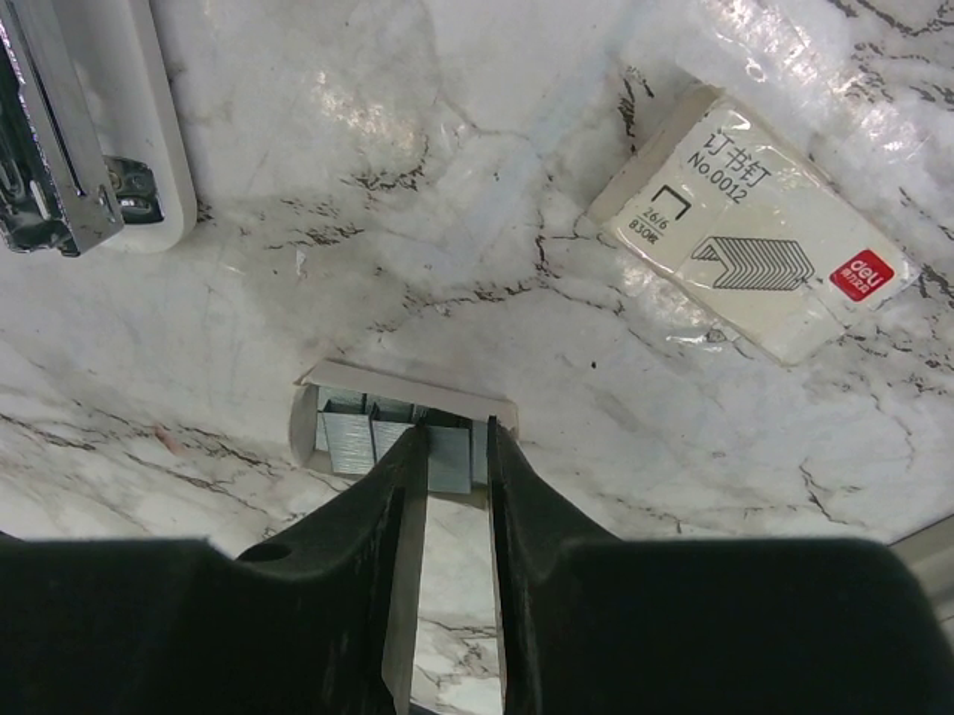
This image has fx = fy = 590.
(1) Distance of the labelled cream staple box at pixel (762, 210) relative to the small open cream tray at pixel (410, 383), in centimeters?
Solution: Around 9.2cm, point to point.
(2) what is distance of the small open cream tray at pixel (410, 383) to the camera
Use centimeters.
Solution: It's 15.5cm away.
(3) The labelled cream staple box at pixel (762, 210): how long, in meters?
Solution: Best guess, 0.054m.
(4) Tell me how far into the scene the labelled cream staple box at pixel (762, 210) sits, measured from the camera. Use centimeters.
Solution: Estimated at 10.6cm.
